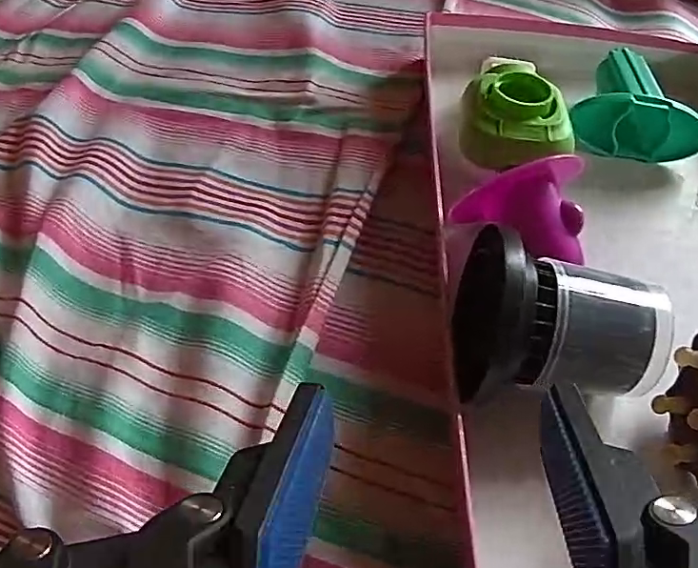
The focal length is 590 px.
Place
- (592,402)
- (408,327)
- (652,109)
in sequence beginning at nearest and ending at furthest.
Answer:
(592,402) → (408,327) → (652,109)

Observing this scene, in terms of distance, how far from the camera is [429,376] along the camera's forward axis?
20.3 cm

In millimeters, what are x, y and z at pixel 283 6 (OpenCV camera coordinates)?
(-48, -179, 352)

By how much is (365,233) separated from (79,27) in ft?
0.950

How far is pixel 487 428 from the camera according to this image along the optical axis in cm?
18.9

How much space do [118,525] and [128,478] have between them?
0.055ft

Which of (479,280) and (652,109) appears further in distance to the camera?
(652,109)

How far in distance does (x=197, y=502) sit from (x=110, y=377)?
136 mm

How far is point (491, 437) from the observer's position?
0.615 feet

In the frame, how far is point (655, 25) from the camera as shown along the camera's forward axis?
36.0 centimetres

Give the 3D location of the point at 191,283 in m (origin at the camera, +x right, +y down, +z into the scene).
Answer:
(-0.062, 0.000, 0.226)

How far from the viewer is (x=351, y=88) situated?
0.998 feet

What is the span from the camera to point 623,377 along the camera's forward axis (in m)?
0.169

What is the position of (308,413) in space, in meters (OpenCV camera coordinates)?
(-0.008, 0.024, 0.109)

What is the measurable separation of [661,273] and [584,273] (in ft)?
0.266

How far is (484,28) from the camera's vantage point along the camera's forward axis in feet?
0.988

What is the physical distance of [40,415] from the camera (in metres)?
0.194

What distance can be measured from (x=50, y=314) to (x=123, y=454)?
0.228 ft

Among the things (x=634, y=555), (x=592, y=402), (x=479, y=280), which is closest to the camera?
(x=634, y=555)

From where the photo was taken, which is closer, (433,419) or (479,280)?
(479,280)

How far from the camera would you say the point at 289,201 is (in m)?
0.258

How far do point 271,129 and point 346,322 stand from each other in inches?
4.87

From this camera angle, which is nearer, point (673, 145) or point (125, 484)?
point (125, 484)
